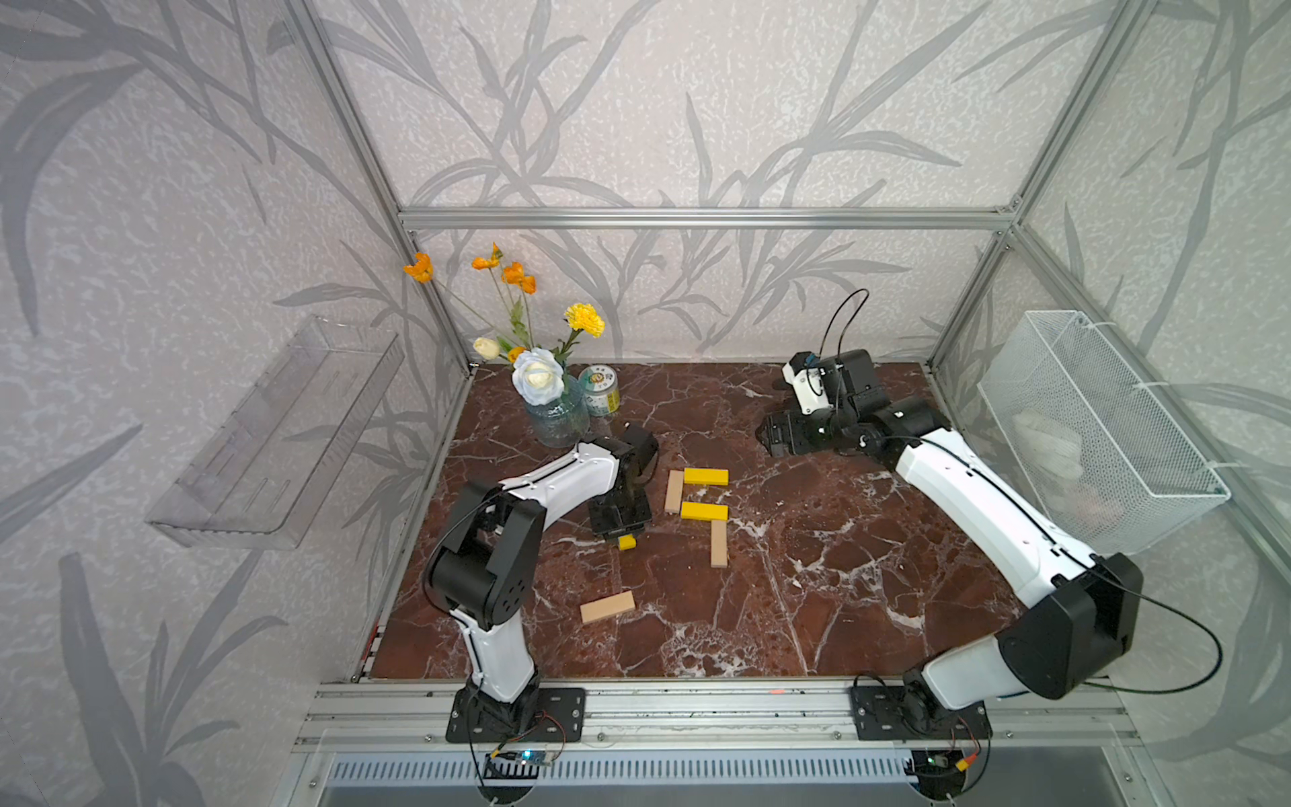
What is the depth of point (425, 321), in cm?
110.3
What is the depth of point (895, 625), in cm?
83.9
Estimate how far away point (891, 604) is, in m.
0.859
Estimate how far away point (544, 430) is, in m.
1.065
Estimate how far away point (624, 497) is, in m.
0.771
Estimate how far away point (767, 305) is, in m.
1.157
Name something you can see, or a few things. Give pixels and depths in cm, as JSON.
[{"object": "blue glass vase", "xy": [552, 424], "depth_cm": 108.6}, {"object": "artificial flower bouquet", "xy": [539, 378], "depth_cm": 75.6}, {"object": "small printed tin can", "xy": [599, 384], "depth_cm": 107.6}]
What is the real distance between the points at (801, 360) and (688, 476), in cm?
39.3
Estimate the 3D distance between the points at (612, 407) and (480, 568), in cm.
65.5
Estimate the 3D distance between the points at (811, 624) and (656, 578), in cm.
27.8
